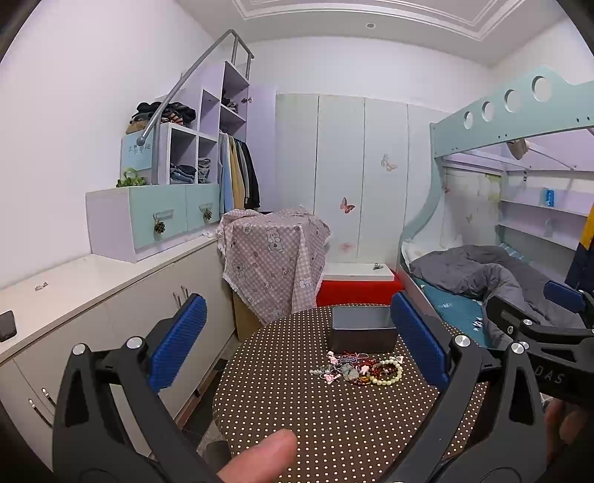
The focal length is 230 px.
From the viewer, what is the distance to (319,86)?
1717 millimetres

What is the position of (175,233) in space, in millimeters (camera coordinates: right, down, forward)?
(-574, 15, 968)

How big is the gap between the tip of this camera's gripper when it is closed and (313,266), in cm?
147.2

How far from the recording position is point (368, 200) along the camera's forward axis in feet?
6.087

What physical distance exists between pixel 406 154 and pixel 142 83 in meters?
2.039

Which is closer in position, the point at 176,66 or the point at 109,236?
the point at 109,236

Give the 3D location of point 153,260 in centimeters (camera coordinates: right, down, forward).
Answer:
(-56.9, 12.1, 77.3)

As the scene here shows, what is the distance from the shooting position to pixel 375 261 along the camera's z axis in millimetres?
1936

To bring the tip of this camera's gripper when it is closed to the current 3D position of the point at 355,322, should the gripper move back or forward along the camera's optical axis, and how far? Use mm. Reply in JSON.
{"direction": "forward", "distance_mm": 304}

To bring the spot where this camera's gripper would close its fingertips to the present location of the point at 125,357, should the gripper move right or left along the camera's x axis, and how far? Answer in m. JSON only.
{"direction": "left", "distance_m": 0.059}

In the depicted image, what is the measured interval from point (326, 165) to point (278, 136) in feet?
1.563

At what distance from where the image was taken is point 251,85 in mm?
1683

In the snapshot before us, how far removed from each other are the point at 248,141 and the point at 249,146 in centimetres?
4.8

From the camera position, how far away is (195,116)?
105.0 centimetres

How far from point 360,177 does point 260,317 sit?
1322 mm

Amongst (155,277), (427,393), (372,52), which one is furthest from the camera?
(372,52)

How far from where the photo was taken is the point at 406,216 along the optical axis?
6.009 feet

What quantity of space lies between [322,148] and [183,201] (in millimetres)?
1229

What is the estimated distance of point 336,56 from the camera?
163.8 centimetres

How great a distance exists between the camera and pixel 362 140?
5.797ft

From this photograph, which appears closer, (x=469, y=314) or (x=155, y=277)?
(x=155, y=277)

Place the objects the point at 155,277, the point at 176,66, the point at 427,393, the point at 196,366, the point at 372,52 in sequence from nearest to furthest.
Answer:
1. the point at 427,393
2. the point at 155,277
3. the point at 196,366
4. the point at 176,66
5. the point at 372,52

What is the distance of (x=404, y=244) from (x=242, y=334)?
147.0 centimetres

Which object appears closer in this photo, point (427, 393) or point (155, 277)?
point (427, 393)

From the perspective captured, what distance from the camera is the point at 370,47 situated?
5.169 ft

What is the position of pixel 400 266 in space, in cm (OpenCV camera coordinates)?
(87.6, 31.2, 180.7)

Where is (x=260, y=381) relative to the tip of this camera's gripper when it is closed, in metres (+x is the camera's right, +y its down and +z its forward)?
(-0.066, 0.237, 0.211)
